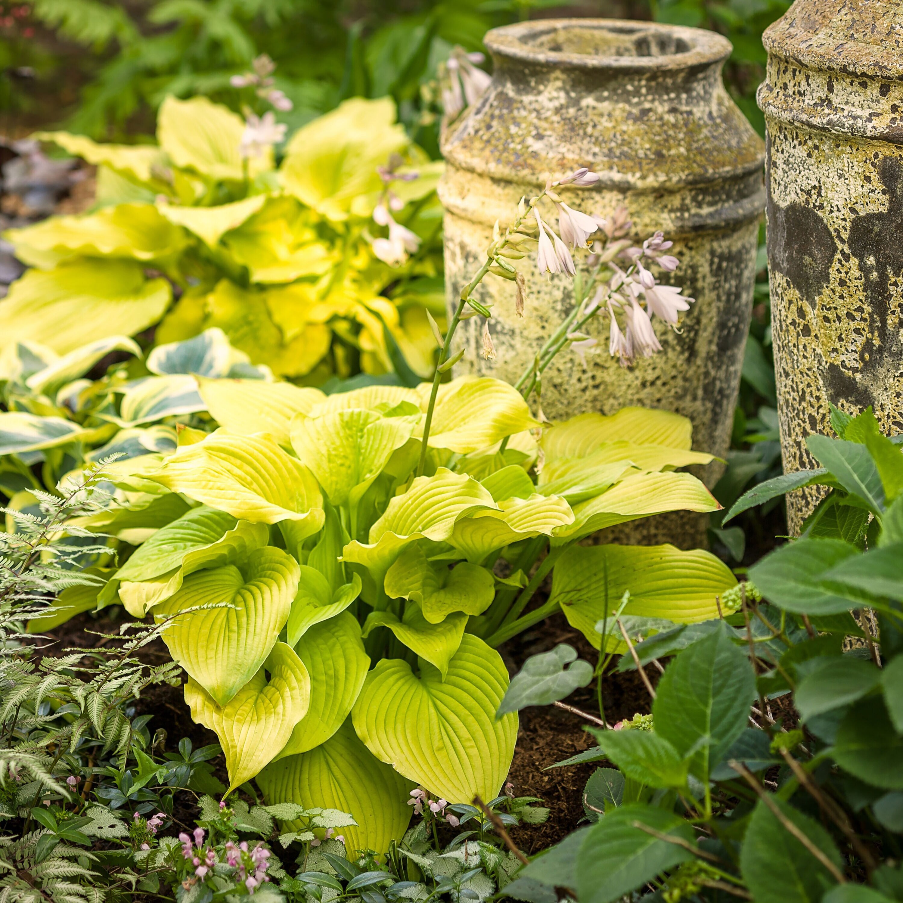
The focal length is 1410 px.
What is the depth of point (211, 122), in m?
2.281
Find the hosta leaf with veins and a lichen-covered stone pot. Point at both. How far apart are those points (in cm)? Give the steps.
Hosta leaf with veins: at (643, 581), depth ≈ 143.7 cm
Lichen-covered stone pot: at (646, 171), depth ≈ 154.6 cm
Offset across the image ≈ 43.9 cm
Depth offset = 154.6 − 143.7 = 10.9 cm
Total distance = √(offset across the image² + depth offset²) = √(43.9² + 10.9²) = 45.2 cm
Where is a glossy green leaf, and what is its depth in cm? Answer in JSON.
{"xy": [441, 722], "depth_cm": 132.3}
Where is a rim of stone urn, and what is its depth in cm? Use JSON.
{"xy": [608, 44], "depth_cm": 175.2}
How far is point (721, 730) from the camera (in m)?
1.063
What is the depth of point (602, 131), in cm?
156.4
